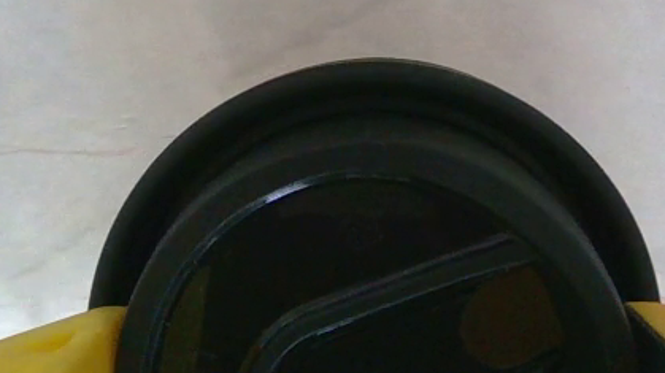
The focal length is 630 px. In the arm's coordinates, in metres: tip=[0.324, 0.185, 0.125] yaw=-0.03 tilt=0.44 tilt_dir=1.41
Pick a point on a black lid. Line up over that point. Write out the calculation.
Black lid: at (376, 310)
Going straight down, the gripper lands at: (378, 342)
Error right in the image ≈ 0.000 m
Error up in the image ≈ 0.009 m
Image right, in the arm's axes = (cos(yaw), sin(yaw)) = (cos(-0.03), sin(-0.03)) = (1.000, -0.030)
Image up, in the arm's axes = (-sin(yaw), cos(yaw)) = (0.030, 1.000)
Move = error right * image right + error up * image up = 0.000 * (1.000, -0.030) + 0.009 * (0.030, 1.000) = (0.000, 0.009) m
Target = tip + move = (0.324, 0.185) + (0.000, 0.009) = (0.324, 0.194) m
Length of the move = sqrt(0.000^2 + 0.009^2) = 0.009 m
Lined up before the move (within 0.02 m)? 0.009 < 0.02, so yes
